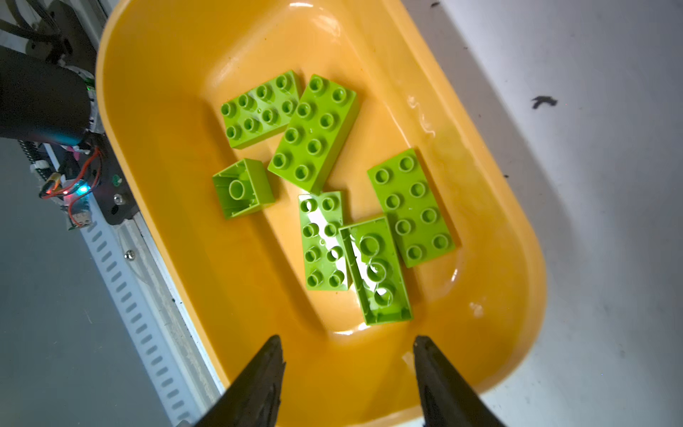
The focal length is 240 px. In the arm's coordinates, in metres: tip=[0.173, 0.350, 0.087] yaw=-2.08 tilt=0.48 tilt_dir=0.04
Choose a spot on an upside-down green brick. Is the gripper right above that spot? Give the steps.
Upside-down green brick: pixel (380, 270)
Going straight down, the gripper lands at: (368, 290)
Offset right in the image: about 0.007 m
Offset up in the image: about 0.013 m
Image right, in the arm's axes = (cos(yaw), sin(yaw)) = (cos(-2.08), sin(-2.08)) = (-0.487, -0.873)
Image up, in the arm's axes = (-sin(yaw), cos(yaw)) = (0.873, -0.487)
Move = offset right * image right + offset up * image up = 0.007 * (-0.487, -0.873) + 0.013 * (0.873, -0.487) = (0.008, -0.012) m
New position = tip + move = (0.173, 0.350) + (0.008, -0.012) = (0.181, 0.338) m
Length of the move = sqrt(0.008^2 + (-0.012)^2) = 0.014 m
Lined up (within 0.02 m)? 0.014 < 0.02, so yes
